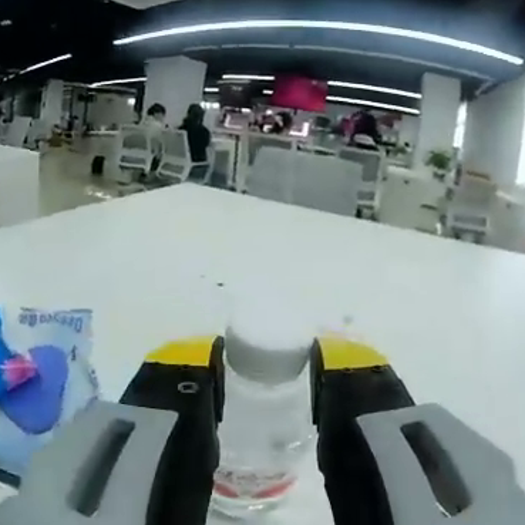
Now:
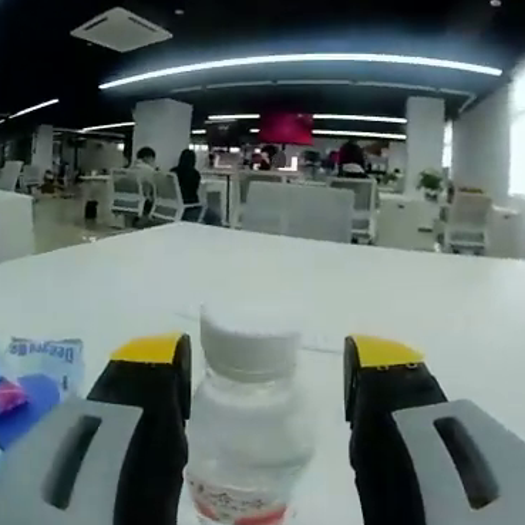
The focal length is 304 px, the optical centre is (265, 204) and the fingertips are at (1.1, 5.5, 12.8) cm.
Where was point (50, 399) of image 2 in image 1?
[60, 370]
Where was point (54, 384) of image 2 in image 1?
[63, 355]
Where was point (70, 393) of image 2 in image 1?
[79, 364]
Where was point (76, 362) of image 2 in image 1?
[84, 331]
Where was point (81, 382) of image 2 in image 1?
[90, 351]
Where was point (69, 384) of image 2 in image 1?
[77, 355]
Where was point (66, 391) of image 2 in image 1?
[74, 362]
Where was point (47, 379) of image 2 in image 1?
[57, 350]
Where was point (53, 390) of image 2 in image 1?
[62, 361]
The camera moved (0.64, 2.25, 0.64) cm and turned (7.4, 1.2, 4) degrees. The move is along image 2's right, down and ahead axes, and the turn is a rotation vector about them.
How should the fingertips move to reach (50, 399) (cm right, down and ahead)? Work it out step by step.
Match in image 1: (60, 370)
Lens distortion: too large to triangulate
Depth ≈ 18.0 cm
Right of the camera ≈ -19.7 cm
Down from the camera ≈ 17.9 cm
From the fingertips = (right, down, depth) − fingertips = (-19.7, 17.9, 18.0) − (1.1, 5.5, 12.8) = (-20.8, 12.4, 5.2) cm
Between the fingers? no
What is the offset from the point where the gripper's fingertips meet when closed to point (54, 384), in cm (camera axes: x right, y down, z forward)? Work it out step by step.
Match in image 1: (63, 355)
Lens distortion: too large to triangulate
Depth ≈ 20.1 cm
Right of the camera ≈ -20.6 cm
Down from the camera ≈ 17.6 cm
From the fingertips = (right, down, depth) − fingertips = (-20.6, 17.6, 20.1) − (1.1, 5.5, 12.8) = (-21.7, 12.1, 7.3) cm
Between the fingers? no
